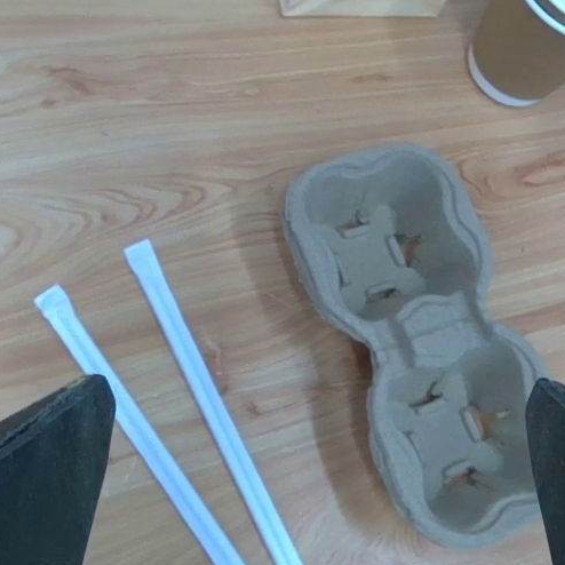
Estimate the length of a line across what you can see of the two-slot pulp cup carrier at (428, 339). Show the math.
True size ≈ 21.0 cm
Edge pixels: (353, 154), (508, 534)
Apparent size = √((508 - 353)² + (534 - 154)²) = 410 px
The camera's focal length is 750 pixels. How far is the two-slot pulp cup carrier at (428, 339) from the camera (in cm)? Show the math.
Distance = focal length · true size / apparent size = 750 · 21.0 / 410 = 38.4 cm
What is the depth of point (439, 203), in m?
0.412
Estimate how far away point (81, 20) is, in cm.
43.1
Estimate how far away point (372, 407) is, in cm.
36.4
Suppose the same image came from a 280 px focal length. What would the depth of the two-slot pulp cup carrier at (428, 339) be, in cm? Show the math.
Distance = focal length · true size / apparent size = 280 · 21.0 / 410 = 14.3 cm
